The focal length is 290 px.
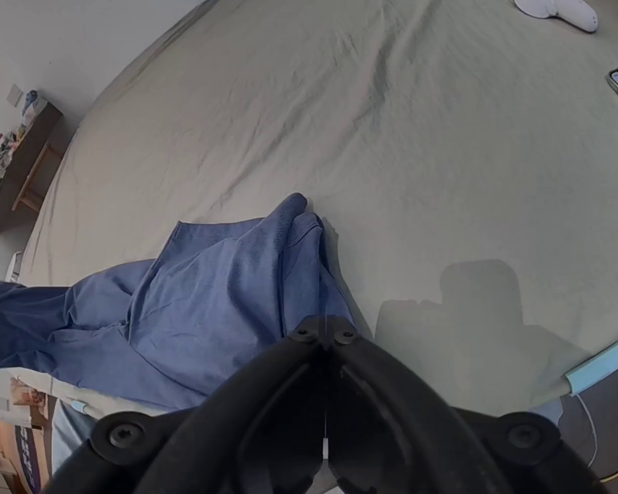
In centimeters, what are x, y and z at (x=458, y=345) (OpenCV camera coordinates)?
(9.3, 6.6, 16.5)

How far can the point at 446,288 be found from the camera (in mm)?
180

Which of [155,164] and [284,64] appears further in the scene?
[155,164]

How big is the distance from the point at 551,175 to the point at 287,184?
0.236 meters

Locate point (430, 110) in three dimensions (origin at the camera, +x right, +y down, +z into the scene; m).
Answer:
(0.114, -0.125, 0.233)

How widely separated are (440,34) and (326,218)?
10.64 inches

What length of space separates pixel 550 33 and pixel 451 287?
32.3 centimetres

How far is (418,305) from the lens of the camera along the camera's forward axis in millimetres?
186

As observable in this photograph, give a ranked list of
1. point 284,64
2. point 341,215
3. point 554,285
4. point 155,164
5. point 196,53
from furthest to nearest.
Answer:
point 196,53 → point 155,164 → point 284,64 → point 341,215 → point 554,285

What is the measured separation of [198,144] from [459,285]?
0.388 m

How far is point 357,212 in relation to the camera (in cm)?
23.3

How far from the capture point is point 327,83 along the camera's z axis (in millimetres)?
313

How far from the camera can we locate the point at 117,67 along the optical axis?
1.142 meters

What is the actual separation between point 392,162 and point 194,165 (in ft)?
0.909

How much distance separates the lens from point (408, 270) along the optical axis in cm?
19.7

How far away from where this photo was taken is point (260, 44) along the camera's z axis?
45.0 centimetres

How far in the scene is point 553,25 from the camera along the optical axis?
0.186 m

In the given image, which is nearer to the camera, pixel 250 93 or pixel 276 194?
pixel 276 194

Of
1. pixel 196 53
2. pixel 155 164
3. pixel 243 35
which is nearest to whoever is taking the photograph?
pixel 155 164

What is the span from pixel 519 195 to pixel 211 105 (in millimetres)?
456

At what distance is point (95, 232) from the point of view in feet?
1.550

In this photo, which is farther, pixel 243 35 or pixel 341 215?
pixel 243 35

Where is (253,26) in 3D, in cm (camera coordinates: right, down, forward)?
(-13.7, -49.5, 51.8)
